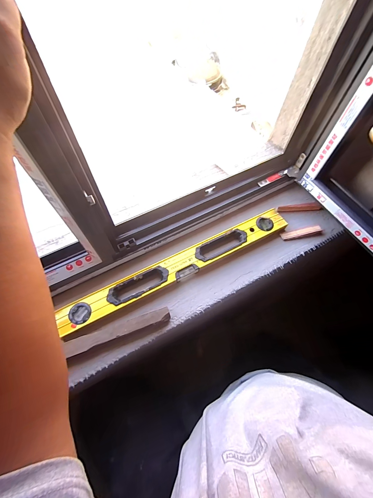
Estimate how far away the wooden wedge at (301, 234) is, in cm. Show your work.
Edges: (280, 237), (322, 229)
Real size ≈ 10.8 cm
Apparent size = √((322 - 280)² + (237 - 229)²) = 43 px
Focal length ≈ 230 px
Depth = focal length · real size / apparent size = 230 · 10.8 / 43 = 57.8 cm
